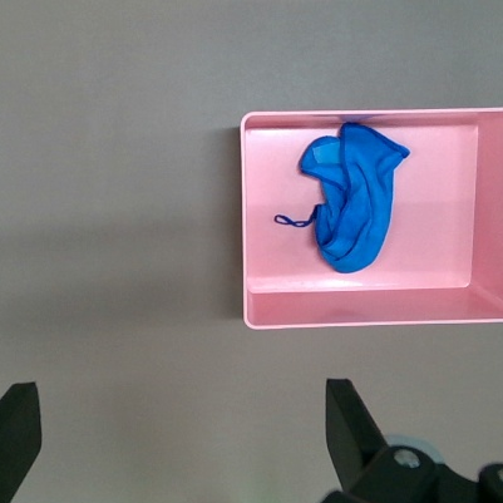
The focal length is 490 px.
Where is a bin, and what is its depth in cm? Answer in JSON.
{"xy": [388, 309], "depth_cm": 60.1}
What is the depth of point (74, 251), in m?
0.64
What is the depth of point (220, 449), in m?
0.68
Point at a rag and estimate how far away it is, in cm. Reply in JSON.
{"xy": [353, 203], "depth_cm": 61.0}
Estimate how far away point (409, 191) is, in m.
0.63
